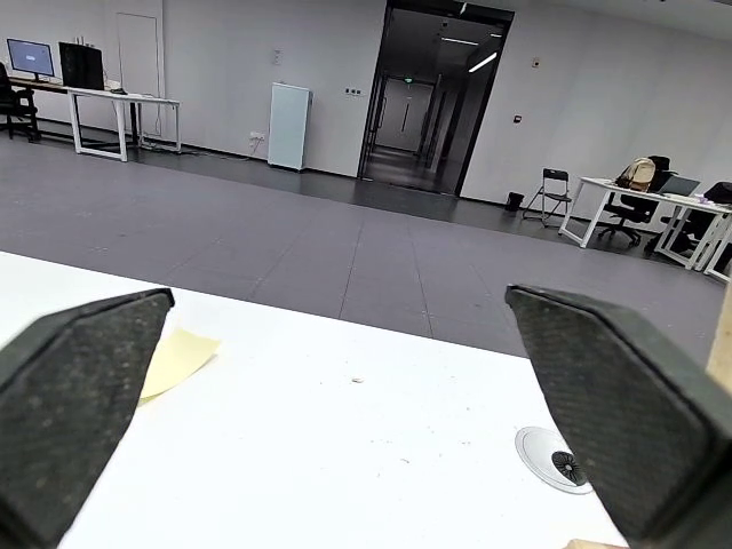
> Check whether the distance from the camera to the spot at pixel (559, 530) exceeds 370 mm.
nope
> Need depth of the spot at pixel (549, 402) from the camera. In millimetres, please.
81 mm
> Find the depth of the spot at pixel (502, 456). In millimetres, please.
269 mm
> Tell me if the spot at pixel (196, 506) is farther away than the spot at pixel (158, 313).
yep
